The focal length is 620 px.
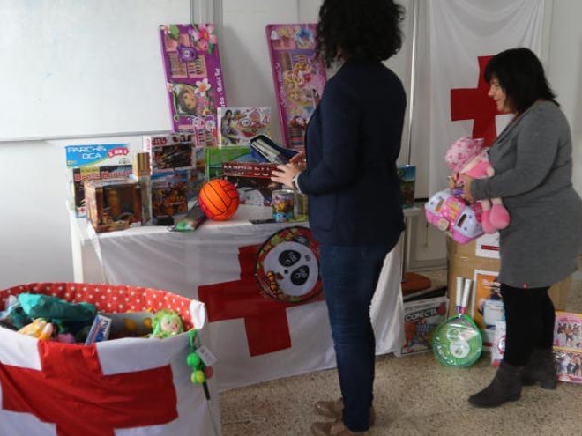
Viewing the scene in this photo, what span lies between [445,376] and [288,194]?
0.96 meters

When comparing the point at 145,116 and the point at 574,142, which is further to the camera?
the point at 574,142

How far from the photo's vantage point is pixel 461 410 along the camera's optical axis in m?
2.24

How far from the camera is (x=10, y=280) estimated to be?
2928 mm

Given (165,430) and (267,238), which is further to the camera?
(267,238)

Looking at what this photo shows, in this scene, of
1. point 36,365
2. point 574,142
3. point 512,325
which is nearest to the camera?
point 36,365

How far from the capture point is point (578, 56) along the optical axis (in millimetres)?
3687

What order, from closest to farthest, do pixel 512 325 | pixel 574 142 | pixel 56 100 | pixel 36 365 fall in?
1. pixel 36 365
2. pixel 512 325
3. pixel 56 100
4. pixel 574 142

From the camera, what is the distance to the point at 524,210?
2.04 m

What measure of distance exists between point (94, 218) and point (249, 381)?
2.78 feet

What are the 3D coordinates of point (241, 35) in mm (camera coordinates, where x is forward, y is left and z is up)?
(3010, 243, 886)

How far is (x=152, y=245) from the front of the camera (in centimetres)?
211

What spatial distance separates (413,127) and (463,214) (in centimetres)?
129

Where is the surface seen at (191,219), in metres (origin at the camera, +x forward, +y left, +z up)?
(2.18, 0.35, -0.01)

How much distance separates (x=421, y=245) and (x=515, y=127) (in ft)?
5.51

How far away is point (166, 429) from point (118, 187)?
88cm

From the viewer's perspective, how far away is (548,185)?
201cm

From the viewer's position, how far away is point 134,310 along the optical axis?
1819 millimetres

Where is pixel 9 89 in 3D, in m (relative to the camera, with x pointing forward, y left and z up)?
(2.72, 1.26, 0.57)

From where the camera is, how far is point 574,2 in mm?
3576

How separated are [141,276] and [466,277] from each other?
4.50ft

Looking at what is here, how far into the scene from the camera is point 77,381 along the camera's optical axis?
1482mm

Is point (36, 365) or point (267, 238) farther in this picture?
point (267, 238)
